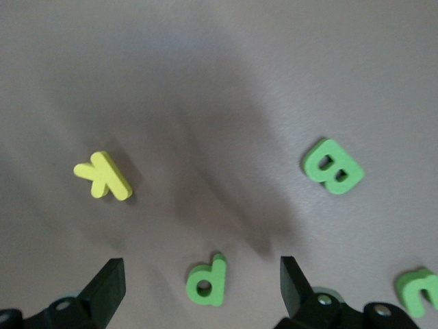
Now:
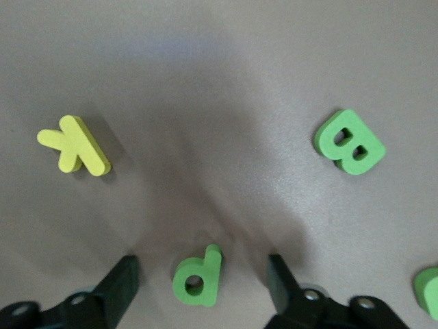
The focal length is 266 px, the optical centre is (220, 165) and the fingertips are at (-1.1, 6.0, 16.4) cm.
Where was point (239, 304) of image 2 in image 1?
[244, 304]
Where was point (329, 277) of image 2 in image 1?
[321, 280]
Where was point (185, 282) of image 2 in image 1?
[197, 285]
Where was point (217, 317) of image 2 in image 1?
[225, 314]
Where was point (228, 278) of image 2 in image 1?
[233, 282]
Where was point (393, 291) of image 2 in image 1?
[378, 293]
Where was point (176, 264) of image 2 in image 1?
[188, 270]
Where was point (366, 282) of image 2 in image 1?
[353, 285]
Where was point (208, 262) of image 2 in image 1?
[215, 269]
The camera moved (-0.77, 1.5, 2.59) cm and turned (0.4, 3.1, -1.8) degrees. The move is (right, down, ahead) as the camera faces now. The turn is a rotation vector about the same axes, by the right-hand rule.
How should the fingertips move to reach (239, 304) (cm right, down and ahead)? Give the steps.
In image 1: (244, 304)
Lens distortion: small
With the camera's turn undone = (244, 304) rotated by (-0.4, -3.1, 1.8) degrees = (225, 306)
Parallax in x = 225 - 239 = -14 px
Pixels from centre = 225 - 220 = 5 px
Depth = (focal length × move right - pixels from centre × move ahead) / parallax = (266 × (-0.77) - 5 × 2.59) / (-14) = (-204.82 - 12.95) / (-14) = -217.77 / (-14) = 15.6 cm
Right of the camera = (x - centre x) × depth / focal length = (239 - 220) × 15.6 / 266 = 1.1 cm
Down from the camera = (y - centre y) × depth / focal length = (304 - 165) × 15.6 / 266 = 8.2 cm
Offset = (right, down, depth) - fingertips = (1.1, 8.2, 15.6) - (-1.1, 6.0, 16.4) = (2.2, 2.2, -0.8) cm
Between the fingers? no
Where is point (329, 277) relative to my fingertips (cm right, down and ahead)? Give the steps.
In image 1: (321, 280)
Lens distortion: small
With the camera's turn undone = (321, 280) rotated by (-0.4, -3.1, 1.8) degrees = (302, 283)
Parallax in x = 302 - 329 = -27 px
Pixels from centre = 302 - 220 = 82 px
Depth = (focal length × move right - pixels from centre × move ahead) / parallax = (266 × (-0.77) - 82 × 2.59) / (-27) = (-204.82 - 212.38) / (-27) = -417.2 / (-27) = 15.5 cm
Right of the camera = (x - centre x) × depth / focal length = (329 - 220) × 15.5 / 266 = 6.4 cm
Down from the camera = (y - centre y) × depth / focal length = (277 - 165) × 15.5 / 266 = 6.5 cm
Offset = (right, down, depth) - fingertips = (6.4, 6.5, 15.5) - (-1.1, 6.0, 16.4) = (7.5, 0.5, -0.9) cm
Between the fingers? no
